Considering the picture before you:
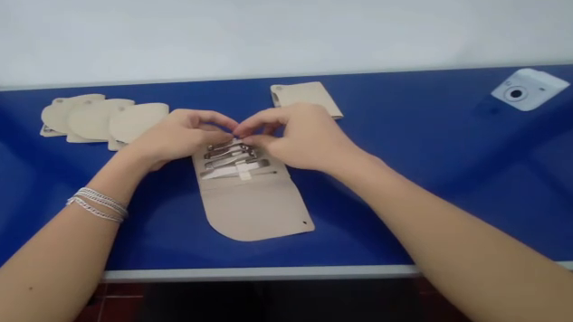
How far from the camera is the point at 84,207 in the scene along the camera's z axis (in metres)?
0.207

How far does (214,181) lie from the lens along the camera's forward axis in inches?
12.19

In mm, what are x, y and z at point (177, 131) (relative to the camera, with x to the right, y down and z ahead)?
(-108, -39, 271)

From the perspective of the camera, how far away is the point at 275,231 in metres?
0.275

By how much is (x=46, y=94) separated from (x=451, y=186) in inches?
31.36

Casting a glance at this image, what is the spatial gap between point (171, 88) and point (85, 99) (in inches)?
5.57

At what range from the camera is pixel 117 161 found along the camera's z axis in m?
0.241

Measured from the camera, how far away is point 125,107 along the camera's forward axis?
37.1cm

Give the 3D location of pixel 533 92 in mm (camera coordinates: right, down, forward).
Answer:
(295, -110, 453)

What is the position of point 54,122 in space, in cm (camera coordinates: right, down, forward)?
(-31.3, -7.3, 33.4)

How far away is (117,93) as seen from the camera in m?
0.451

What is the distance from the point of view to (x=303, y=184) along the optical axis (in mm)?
318

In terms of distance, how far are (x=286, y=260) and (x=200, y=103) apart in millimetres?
361

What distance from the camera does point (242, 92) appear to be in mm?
484

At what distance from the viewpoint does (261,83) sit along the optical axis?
1.607 feet
